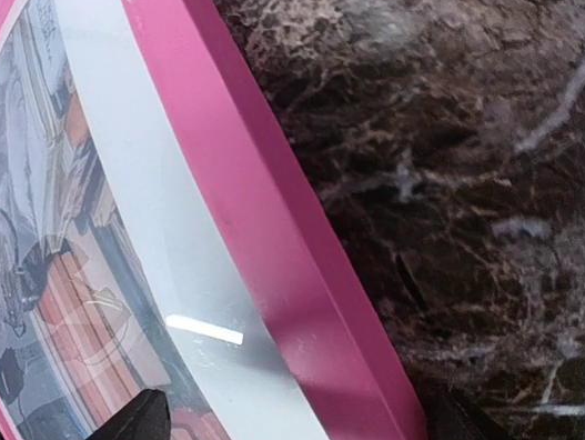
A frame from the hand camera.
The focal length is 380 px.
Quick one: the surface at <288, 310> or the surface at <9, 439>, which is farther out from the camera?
the surface at <9, 439>

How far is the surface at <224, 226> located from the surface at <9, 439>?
16.3 in

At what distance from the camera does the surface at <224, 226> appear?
3.8 in

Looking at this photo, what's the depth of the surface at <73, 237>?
6.2 in

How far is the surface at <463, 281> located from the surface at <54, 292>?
7.6 in

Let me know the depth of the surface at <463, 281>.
3.5 in

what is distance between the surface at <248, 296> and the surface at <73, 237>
3.9 in

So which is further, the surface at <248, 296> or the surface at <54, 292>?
the surface at <54, 292>

